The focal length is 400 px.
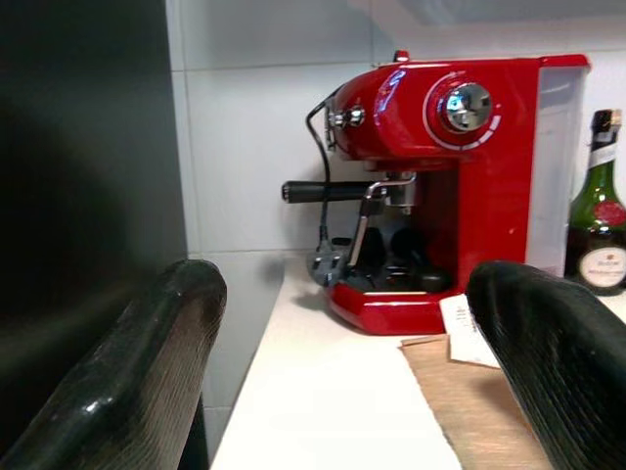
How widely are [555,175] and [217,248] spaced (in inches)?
18.62

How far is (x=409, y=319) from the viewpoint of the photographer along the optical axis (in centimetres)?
41.2

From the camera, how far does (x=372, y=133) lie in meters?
0.40

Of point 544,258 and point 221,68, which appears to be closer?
point 544,258

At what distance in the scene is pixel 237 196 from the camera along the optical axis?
62.6 cm

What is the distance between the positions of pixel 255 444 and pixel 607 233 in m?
0.49

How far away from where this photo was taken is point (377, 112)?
385 mm

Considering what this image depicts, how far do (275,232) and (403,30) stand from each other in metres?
0.36

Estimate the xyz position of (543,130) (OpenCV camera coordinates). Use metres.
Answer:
(0.224, -0.106, 0.394)

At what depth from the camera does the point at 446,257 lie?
1.443ft

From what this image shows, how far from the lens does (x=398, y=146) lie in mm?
390

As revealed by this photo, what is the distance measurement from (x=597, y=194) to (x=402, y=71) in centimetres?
33.3

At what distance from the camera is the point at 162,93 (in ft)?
1.84

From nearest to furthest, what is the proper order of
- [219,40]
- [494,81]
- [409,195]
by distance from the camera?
[494,81] < [409,195] < [219,40]

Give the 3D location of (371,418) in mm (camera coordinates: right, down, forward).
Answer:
(38, 127, 281)

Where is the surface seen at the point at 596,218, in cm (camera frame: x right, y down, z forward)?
(35.8, -2.5, 51.1)

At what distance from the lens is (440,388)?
0.32 m

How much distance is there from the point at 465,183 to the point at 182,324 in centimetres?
37.6

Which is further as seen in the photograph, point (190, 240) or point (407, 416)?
point (190, 240)

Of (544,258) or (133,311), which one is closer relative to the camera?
(133,311)

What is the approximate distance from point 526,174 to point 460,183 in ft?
0.21

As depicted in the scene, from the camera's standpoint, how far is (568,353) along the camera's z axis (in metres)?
0.07

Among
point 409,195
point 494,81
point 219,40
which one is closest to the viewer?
point 494,81
